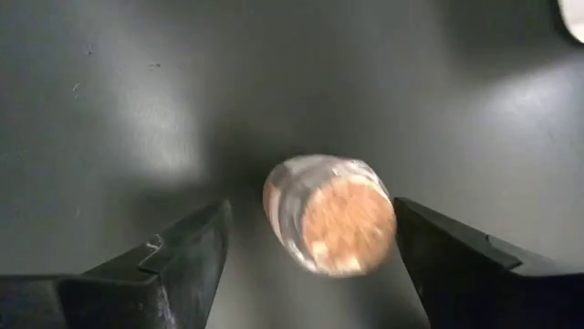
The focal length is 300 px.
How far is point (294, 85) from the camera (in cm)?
14.9
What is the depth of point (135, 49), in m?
0.135
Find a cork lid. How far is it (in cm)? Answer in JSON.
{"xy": [349, 216], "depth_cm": 9.2}
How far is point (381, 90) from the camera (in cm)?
15.8
